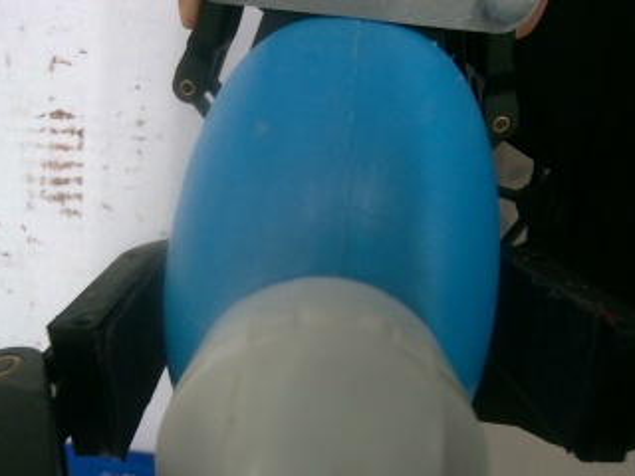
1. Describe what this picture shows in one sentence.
A close-up view of a blue bottle with a pale grey cap between black gripper jaws, over a white surface with brownish marks.
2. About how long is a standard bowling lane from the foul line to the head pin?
About 18 metres (60 feet)
3. Checking: how far is the point at (241, 108) from my camera right now?
8.2 cm.
4. How far back from the lens is the pale grey cap near (316, 387)?
5.4 cm.
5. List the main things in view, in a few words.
Blue bottle, pale cap, black gripper jaws, white surface
6. Range to the blue shoulder near (332, 199)?
7.6 cm.
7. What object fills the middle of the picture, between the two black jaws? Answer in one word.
Bottle
